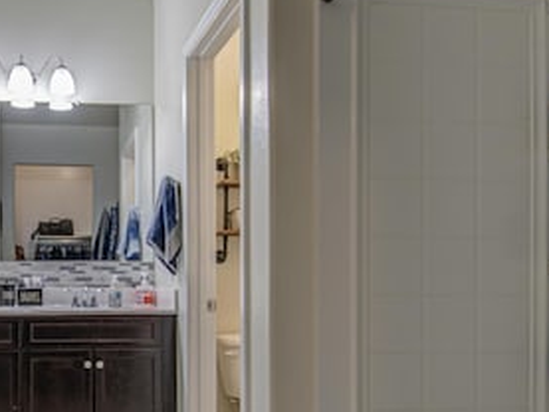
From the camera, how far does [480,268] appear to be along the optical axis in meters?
2.25

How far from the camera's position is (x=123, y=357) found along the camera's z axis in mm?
3202

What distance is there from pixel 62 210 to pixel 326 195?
220cm

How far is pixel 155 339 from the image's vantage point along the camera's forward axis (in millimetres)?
3265

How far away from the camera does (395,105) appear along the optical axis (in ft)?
7.10

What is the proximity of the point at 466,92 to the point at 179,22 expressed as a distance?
1.57 metres

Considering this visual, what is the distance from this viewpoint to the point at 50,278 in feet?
12.1

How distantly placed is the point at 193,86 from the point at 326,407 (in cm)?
166

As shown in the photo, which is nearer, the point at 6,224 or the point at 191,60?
the point at 191,60

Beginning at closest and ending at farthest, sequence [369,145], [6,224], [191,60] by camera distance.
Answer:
[369,145] → [191,60] → [6,224]

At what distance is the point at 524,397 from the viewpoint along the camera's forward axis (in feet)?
7.49

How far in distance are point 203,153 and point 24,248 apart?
1350 mm

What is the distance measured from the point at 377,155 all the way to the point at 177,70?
1530 millimetres

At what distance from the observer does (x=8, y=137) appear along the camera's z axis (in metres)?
3.71

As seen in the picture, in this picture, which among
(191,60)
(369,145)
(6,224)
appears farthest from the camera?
(6,224)

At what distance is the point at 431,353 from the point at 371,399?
0.24 meters

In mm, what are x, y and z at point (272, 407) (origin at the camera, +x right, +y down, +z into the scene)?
(-15, 595, 2010)

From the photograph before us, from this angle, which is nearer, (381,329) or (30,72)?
(381,329)

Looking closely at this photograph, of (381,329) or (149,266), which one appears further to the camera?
(149,266)

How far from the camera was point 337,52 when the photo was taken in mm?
2093

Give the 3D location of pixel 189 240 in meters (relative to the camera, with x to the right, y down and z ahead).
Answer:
(-0.41, 0.16, 3.11)

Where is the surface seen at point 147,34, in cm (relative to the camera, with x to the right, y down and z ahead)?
(-77, -104, 394)

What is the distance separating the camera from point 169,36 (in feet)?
11.5
